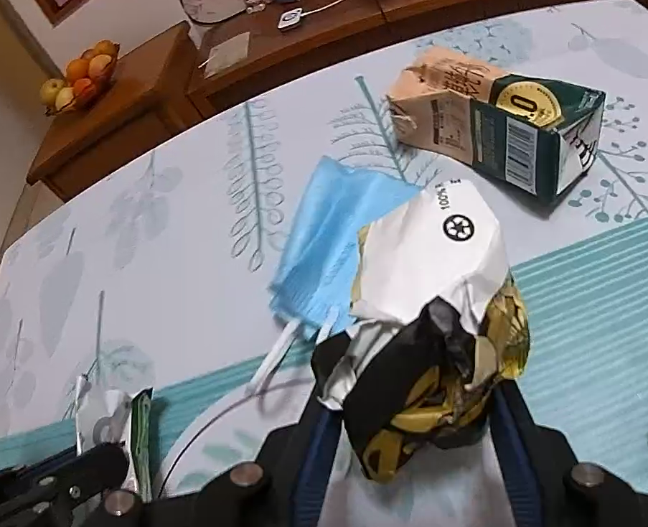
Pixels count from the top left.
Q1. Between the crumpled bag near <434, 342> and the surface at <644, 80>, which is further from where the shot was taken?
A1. The surface at <644, 80> is more distant.

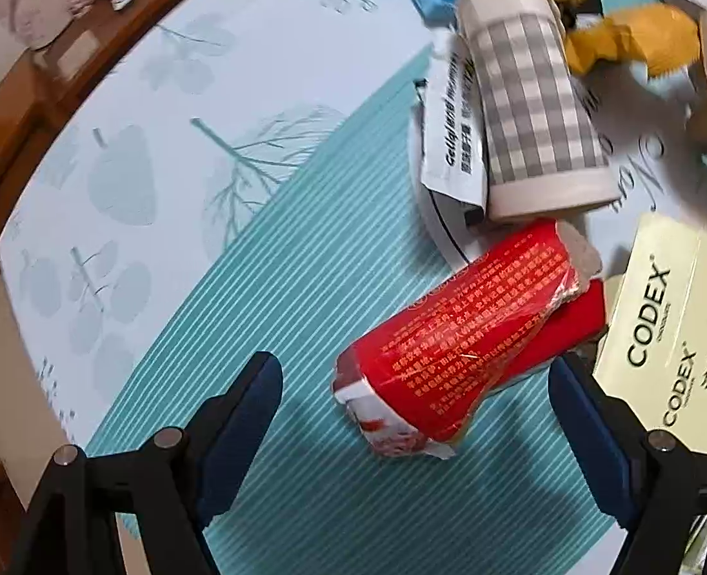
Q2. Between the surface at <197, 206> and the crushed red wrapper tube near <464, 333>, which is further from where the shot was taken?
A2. The surface at <197, 206> is more distant.

